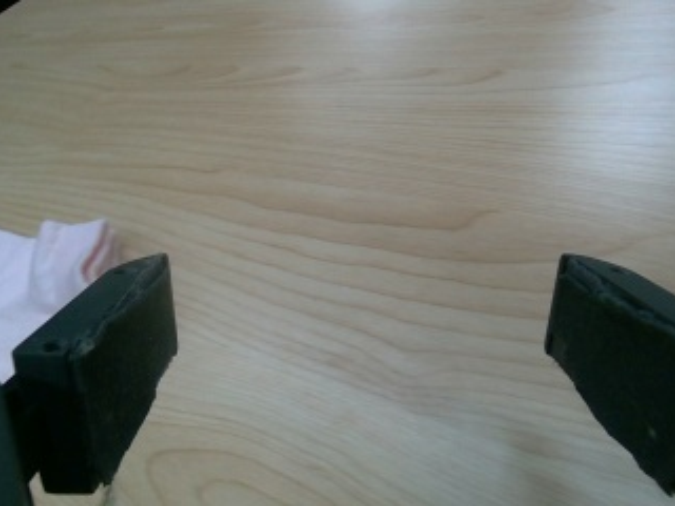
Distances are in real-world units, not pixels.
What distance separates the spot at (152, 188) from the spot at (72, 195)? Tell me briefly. That's roughly 5.3 centimeters.
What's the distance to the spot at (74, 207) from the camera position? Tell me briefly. The depth is 24.4 centimeters.
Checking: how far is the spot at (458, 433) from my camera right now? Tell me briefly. The camera is 13.2 centimeters from the spot at (458, 433).
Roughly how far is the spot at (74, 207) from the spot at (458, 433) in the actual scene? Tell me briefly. 22.3 centimeters
